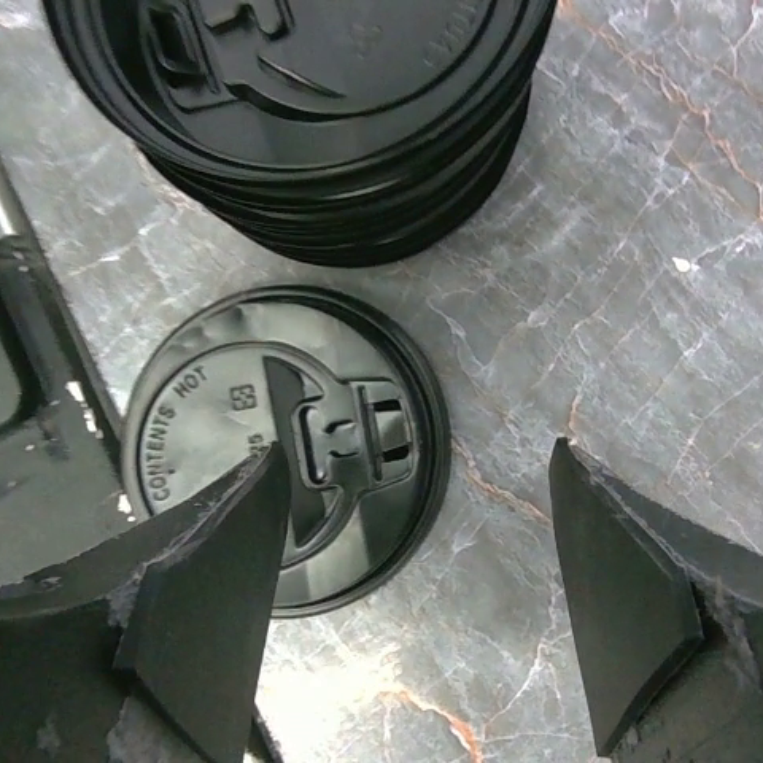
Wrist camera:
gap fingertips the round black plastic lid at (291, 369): 5 cm
